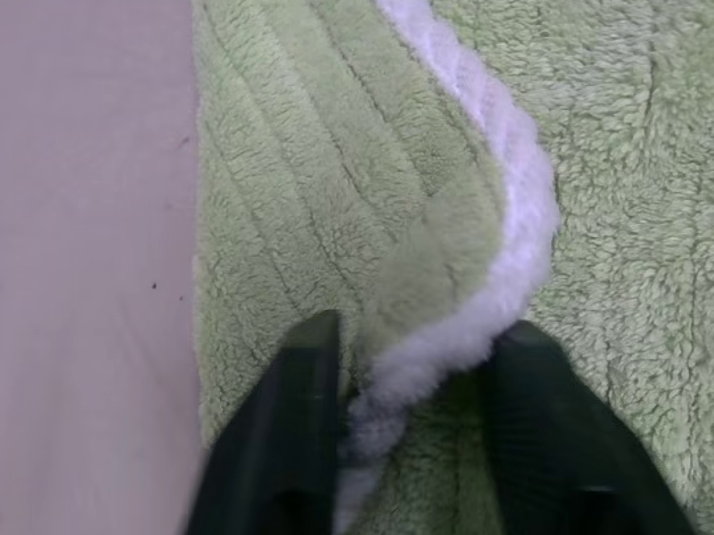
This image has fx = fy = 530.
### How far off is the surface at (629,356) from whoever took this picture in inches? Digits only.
3.3

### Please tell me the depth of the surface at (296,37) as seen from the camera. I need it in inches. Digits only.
4.9

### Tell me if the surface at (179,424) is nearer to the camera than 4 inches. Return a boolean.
False

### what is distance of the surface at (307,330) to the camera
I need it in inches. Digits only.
3.4

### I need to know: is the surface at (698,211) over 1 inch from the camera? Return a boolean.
True

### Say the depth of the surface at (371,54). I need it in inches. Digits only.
4.5

